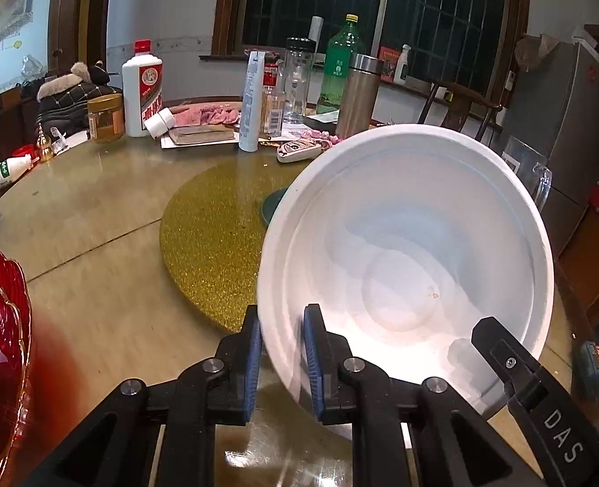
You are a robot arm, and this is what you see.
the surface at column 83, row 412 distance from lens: 118 mm
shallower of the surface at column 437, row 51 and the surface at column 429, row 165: The surface at column 429, row 165
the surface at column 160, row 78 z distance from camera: 379 mm
